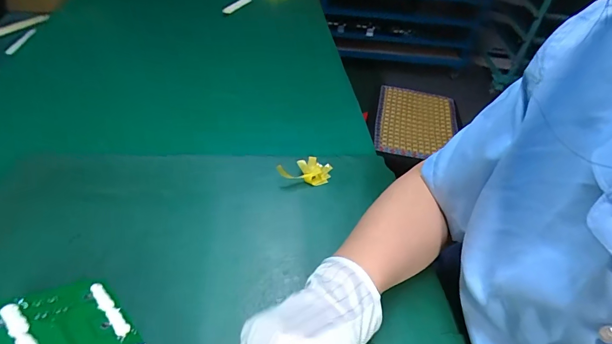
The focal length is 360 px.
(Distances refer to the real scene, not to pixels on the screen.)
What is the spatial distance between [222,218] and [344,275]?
0.615 feet

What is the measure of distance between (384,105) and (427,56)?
1372mm

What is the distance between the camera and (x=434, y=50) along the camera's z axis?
2.186m

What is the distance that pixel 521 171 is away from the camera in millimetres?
274

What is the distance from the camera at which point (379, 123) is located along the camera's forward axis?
0.972 metres

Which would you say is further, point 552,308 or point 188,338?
point 188,338

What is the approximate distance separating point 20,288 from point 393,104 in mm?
919

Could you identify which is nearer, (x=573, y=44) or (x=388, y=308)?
(x=573, y=44)

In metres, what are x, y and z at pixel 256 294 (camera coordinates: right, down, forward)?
(-0.048, 0.120, 0.359)

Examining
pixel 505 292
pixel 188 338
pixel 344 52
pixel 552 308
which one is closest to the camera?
pixel 552 308

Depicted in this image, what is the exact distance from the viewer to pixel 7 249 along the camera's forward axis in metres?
0.384

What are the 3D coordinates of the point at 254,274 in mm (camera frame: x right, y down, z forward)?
(-53, 105, 375)

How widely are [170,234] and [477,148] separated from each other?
0.327 m

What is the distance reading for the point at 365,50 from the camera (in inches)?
82.73

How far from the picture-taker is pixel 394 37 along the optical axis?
7.032 ft

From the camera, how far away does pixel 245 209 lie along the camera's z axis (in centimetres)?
43.3

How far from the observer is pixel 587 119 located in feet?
0.795

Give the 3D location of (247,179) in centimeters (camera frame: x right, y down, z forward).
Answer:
(-7.4, 1.0, 46.1)

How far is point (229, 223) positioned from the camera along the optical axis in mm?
422

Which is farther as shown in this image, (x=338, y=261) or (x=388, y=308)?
(x=388, y=308)

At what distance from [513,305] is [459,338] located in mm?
96

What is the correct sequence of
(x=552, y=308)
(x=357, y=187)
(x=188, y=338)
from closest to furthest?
(x=552, y=308) → (x=188, y=338) → (x=357, y=187)

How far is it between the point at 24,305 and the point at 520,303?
0.331m
